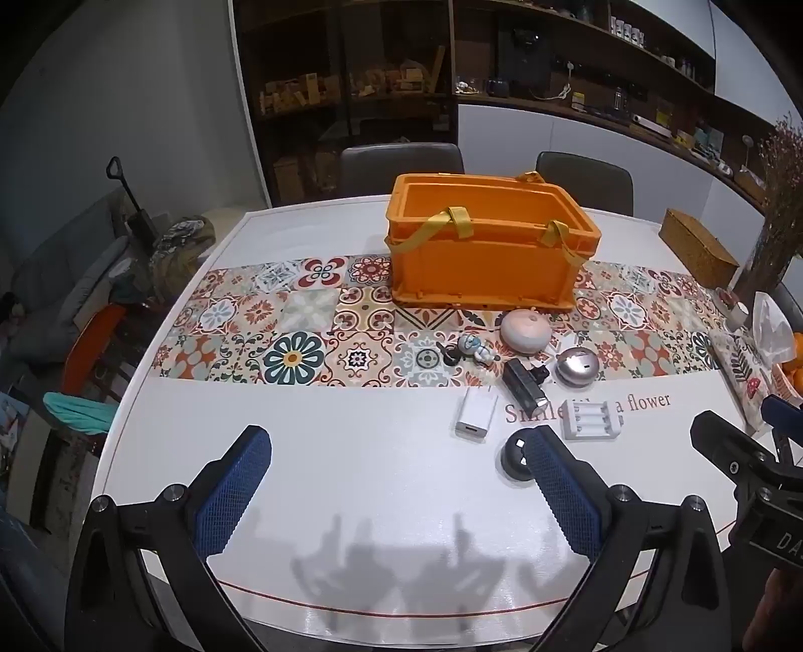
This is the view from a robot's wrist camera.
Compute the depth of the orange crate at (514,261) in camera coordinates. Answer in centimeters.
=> Roughly 39.0 centimeters
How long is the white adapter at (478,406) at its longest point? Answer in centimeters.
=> Roughly 5.6 centimeters
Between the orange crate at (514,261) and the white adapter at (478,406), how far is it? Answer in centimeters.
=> Roughly 20.4 centimeters
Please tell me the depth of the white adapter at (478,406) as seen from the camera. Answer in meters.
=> Roughly 0.326 meters
